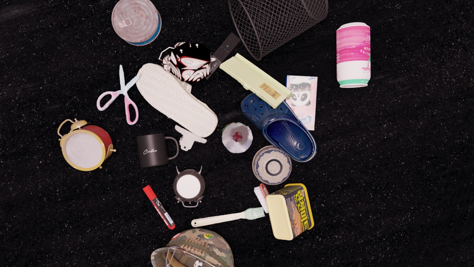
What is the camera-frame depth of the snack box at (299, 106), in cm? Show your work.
Opposite edges: (311, 76), (308, 130)
True span across the view ≈ 15.3 cm
Span in the image = √((311 − 308)² + (130 − 76)²) = 54 px
Focal length ≈ 340 px
Depth = focal length × true span / span in the image = 340 × 15.3 / 54 = 96.3 cm
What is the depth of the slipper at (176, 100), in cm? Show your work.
Opposite edges: (138, 72), (215, 129)
True span across the view ≈ 27.2 cm
Span in the image = √((215 − 138)² + (129 − 72)²) = 96 px
Depth = focal length × true span / span in the image = 340 × 27.2 / 96 = 96.3 cm
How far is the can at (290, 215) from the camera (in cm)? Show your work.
Opposite edges: (285, 184), (297, 236)
True span across the view ≈ 14.5 cm
Span in the image = √((297 − 285)² + (236 − 184)²) = 53 px
Depth = focal length × true span / span in the image = 340 × 14.5 / 53 = 93.0 cm
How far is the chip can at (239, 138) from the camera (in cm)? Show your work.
Opposite edges: (221, 137), (252, 137)
True span across the view ≈ 8.1 cm
Span in the image = 252 − 221 = 31 px
Depth = focal length × true span / span in the image = 340 × 8.1 / 31 = 88.8 cm
